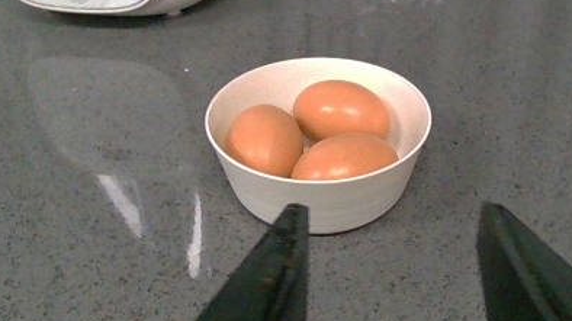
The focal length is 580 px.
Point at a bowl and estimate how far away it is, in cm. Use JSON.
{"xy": [341, 205], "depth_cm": 27.5}
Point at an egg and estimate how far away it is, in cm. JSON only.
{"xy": [341, 156], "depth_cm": 28.2}
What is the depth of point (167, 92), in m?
0.420
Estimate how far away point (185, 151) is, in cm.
36.0
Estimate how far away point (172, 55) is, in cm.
47.0
